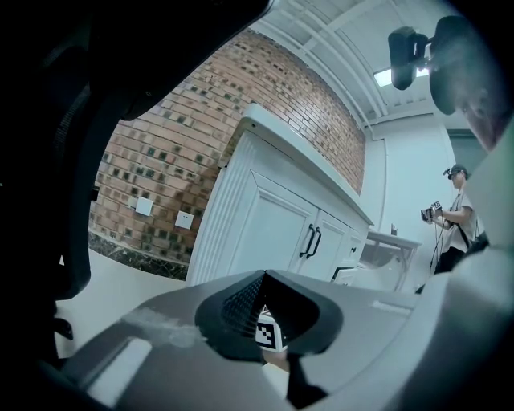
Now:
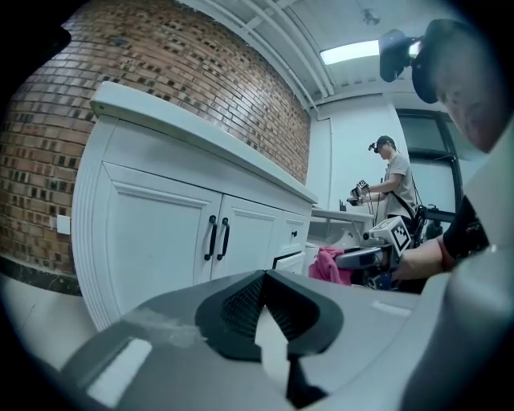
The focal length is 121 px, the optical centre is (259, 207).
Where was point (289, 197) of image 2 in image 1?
[355, 216]
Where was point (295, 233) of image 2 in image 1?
[354, 249]
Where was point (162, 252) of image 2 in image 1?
[275, 246]
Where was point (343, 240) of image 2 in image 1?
[389, 264]
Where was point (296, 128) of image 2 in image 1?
[353, 148]
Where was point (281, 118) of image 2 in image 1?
[341, 139]
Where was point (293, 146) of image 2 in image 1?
[350, 166]
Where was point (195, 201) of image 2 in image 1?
[303, 212]
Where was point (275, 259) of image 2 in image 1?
[337, 269]
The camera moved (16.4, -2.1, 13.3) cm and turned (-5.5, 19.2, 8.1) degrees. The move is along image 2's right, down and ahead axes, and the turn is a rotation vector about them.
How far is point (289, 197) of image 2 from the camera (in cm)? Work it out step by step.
Same point in image 1: (355, 216)
Lens distortion: too large to triangulate
Depth ~ 56.4 cm
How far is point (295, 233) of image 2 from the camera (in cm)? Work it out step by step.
Same point in image 1: (354, 249)
Lens distortion: too large to triangulate
Depth ~ 61.7 cm
